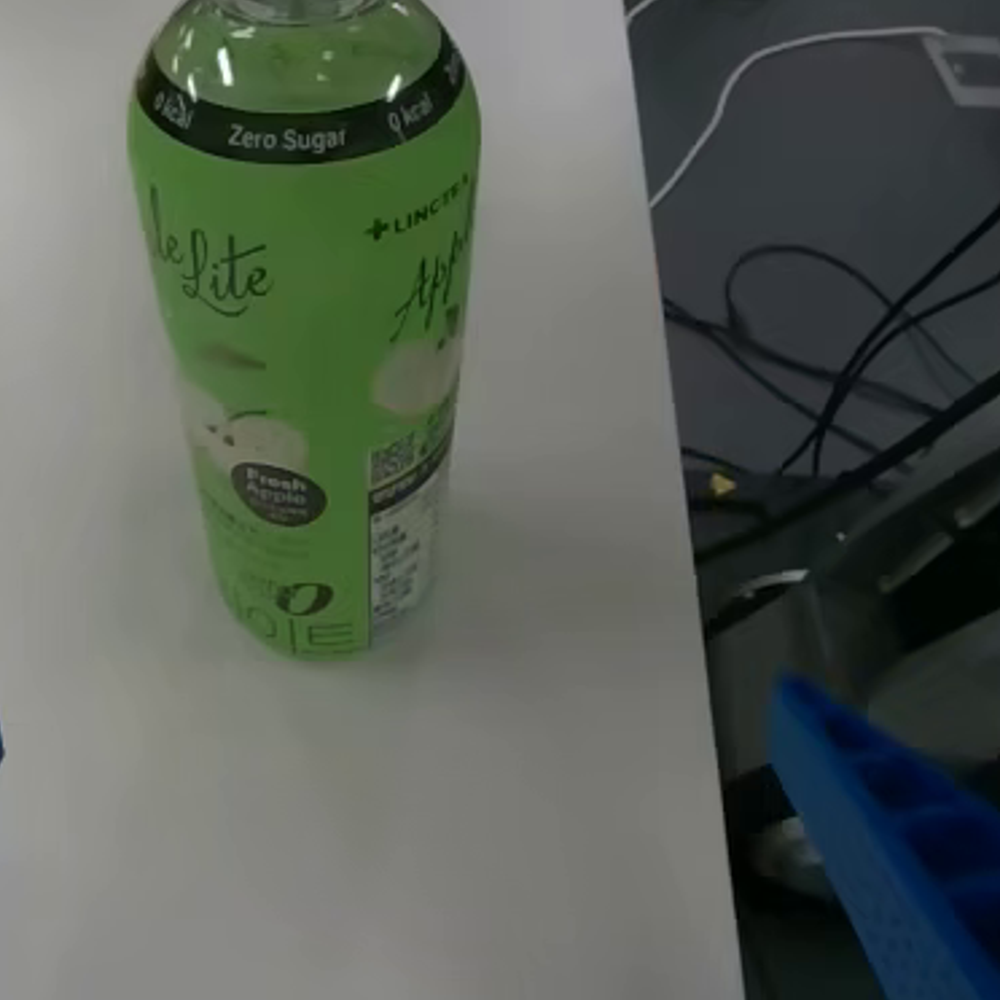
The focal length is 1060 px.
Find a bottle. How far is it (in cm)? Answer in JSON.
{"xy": [302, 168], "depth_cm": 16.5}
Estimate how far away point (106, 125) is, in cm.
44.9
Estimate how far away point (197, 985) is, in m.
0.236
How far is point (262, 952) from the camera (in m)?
0.241
